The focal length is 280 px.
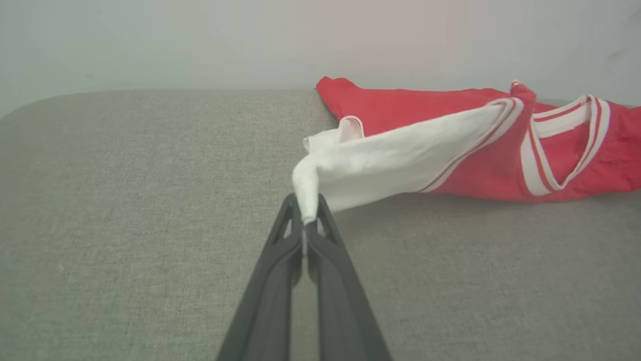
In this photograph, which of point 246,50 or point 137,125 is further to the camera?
point 246,50

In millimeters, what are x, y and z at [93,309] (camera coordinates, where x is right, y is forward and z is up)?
(-139, 160, -79)

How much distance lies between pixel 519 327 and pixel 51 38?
73.0cm

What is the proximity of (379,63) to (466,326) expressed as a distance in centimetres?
49.7

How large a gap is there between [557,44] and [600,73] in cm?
17.5

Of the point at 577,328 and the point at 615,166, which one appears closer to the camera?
the point at 577,328

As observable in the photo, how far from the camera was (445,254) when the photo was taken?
207mm

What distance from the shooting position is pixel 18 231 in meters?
0.19

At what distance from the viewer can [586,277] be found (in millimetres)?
205

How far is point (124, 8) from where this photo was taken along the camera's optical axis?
42.6cm

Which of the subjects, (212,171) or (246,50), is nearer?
(212,171)

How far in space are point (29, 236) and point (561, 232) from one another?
421 mm

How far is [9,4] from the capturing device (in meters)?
0.39

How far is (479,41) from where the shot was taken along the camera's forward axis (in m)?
0.54

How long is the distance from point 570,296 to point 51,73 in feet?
2.58

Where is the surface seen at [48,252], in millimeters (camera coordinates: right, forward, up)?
(-191, 181, -50)

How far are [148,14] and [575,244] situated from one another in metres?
0.63

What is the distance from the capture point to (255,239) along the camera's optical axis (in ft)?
0.66

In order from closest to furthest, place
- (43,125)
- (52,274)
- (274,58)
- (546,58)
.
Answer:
1. (52,274)
2. (43,125)
3. (274,58)
4. (546,58)

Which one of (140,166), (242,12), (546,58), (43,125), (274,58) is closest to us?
(140,166)

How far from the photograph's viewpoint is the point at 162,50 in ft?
1.57

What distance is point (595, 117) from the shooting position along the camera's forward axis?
0.24m

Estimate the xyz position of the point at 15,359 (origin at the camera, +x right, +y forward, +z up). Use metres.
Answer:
(-0.172, 0.138, -0.101)
